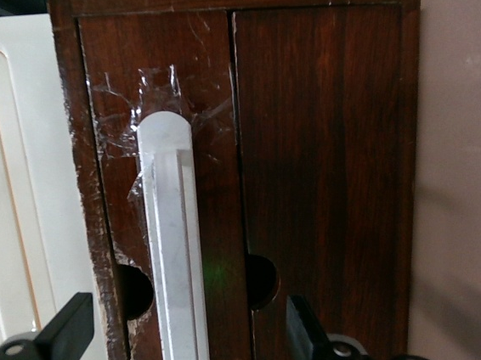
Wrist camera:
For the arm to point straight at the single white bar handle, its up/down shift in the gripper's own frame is 1.0 cm up.
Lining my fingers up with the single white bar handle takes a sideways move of 0.7 cm to the left.
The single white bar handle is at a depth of 17.0 cm.
